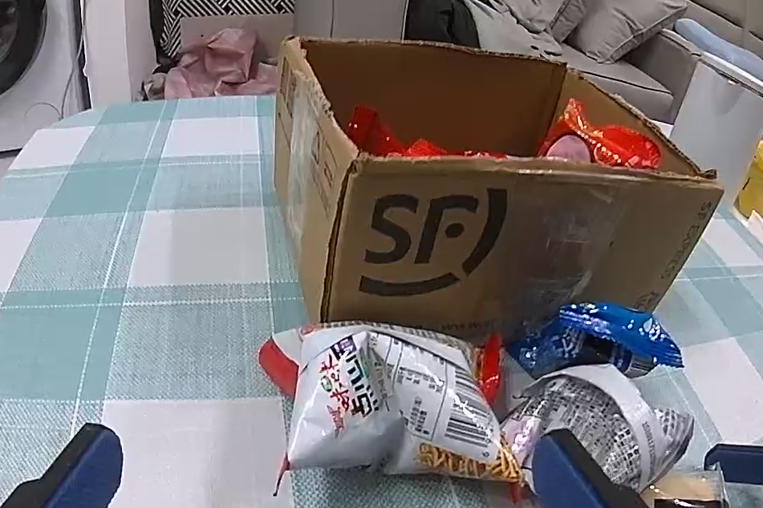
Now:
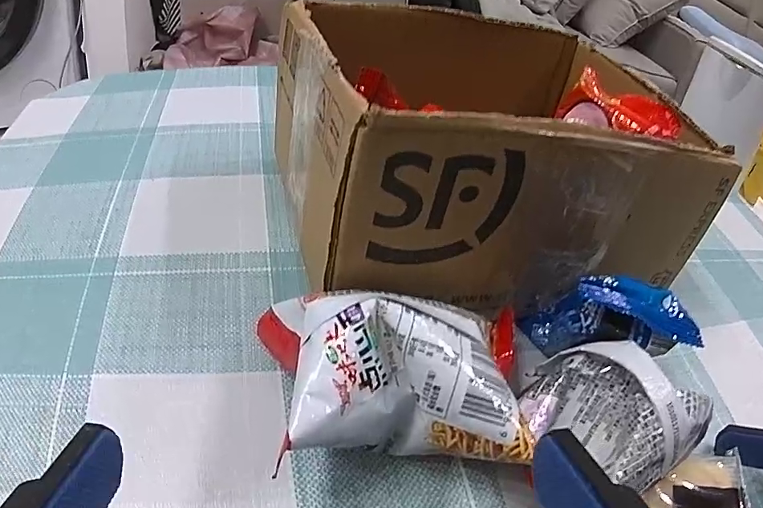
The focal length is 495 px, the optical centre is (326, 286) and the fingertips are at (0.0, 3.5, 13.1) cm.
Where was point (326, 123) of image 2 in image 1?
[321, 165]
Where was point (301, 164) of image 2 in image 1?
[298, 200]
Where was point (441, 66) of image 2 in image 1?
[433, 99]
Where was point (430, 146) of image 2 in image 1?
[416, 188]
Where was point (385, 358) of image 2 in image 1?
[376, 386]
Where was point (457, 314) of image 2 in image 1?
[444, 343]
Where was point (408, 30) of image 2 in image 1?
[402, 63]
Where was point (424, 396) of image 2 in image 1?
[411, 420]
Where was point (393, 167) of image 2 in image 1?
[382, 208]
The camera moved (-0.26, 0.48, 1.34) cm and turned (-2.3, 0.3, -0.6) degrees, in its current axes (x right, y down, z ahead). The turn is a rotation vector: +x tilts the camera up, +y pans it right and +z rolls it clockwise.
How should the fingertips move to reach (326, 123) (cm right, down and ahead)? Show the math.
Same point in image 1: (321, 165)
Lens distortion: too large to triangulate
Depth ≈ 17.5 cm
Right of the camera ≈ 0.0 cm
Down from the camera ≈ -6.0 cm
Offset = (right, down, depth) - fingertips = (0.0, -6.0, 17.5) - (0.0, 3.5, 13.1) = (0.0, -9.5, 4.4) cm
Between the fingers? no
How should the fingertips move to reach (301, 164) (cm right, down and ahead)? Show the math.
Same point in image 1: (298, 200)
Lens distortion: too large to triangulate
Depth ≈ 22.7 cm
Right of the camera = (x - centre x) × depth / focal length = (301 - 326) × 22.7 / 495 = -1.1 cm
Down from the camera = (y - centre y) × depth / focal length = (164 - 286) × 22.7 / 495 = -5.6 cm
Offset = (right, down, depth) - fingertips = (-1.1, -5.6, 22.7) - (0.0, 3.5, 13.1) = (-1.1, -9.1, 9.6) cm
Between the fingers? no
